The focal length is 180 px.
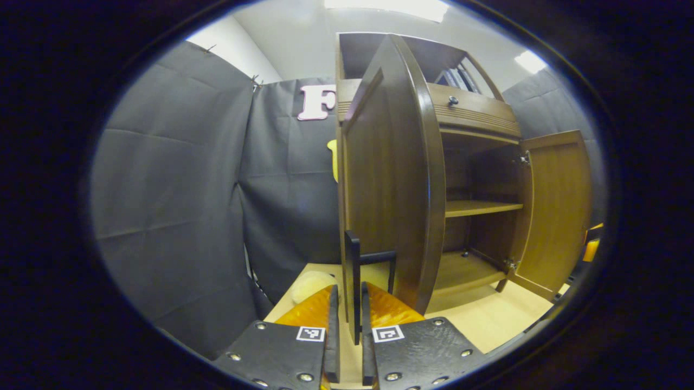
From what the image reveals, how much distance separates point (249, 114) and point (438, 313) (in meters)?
1.502

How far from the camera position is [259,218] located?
2.926 ft

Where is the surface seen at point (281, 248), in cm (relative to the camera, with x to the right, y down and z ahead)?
(-37.1, 33.0, 92.0)

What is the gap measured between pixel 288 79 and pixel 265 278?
3.116 metres

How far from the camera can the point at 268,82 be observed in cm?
103.6

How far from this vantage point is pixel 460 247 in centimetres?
72.2

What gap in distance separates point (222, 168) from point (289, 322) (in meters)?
0.905

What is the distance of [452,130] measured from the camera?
353 mm

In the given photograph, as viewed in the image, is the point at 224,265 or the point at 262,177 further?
the point at 262,177

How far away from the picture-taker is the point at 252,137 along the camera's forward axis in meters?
0.885

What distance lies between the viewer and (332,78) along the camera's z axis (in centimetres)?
98.4

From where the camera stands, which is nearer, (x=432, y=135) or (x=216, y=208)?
(x=432, y=135)

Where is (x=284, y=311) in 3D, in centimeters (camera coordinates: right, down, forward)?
(-21.2, 44.6, 45.0)

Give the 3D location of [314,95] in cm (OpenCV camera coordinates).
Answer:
(-20.6, -77.8, 95.7)

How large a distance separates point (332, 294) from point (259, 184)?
0.917 meters

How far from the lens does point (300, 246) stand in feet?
3.050

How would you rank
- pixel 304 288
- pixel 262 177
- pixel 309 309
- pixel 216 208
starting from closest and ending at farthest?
pixel 309 309, pixel 304 288, pixel 216 208, pixel 262 177

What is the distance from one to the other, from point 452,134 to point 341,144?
298mm

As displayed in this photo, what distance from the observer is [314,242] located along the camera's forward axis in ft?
3.059

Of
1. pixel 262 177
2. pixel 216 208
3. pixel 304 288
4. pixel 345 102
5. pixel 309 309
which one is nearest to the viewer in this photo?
pixel 309 309

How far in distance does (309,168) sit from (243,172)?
0.399 metres

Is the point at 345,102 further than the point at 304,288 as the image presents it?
No

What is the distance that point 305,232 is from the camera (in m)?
0.924
